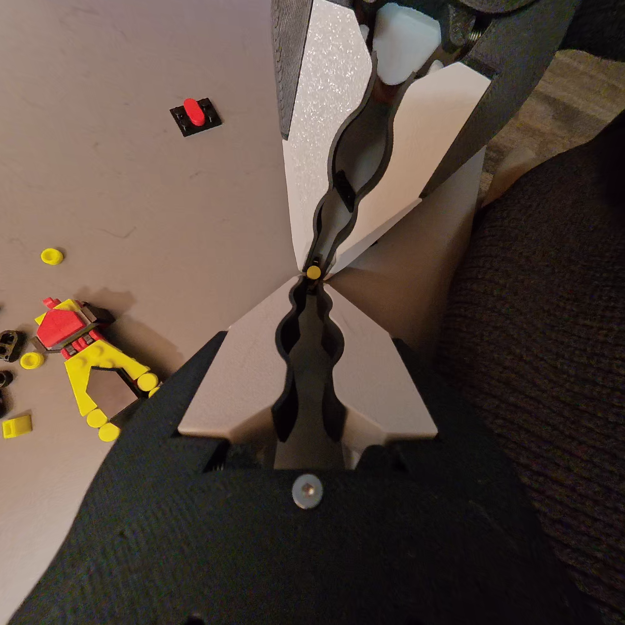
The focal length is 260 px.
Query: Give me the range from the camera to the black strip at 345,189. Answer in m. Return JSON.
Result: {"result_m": 0.164}
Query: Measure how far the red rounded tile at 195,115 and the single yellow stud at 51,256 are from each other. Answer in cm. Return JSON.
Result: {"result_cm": 10.8}
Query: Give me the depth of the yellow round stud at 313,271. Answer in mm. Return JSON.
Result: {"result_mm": 148}
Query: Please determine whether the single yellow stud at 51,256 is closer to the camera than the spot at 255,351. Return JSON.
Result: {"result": false}
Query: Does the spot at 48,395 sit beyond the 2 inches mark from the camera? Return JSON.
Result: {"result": true}
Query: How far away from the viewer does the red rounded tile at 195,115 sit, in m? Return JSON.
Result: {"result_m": 0.150}
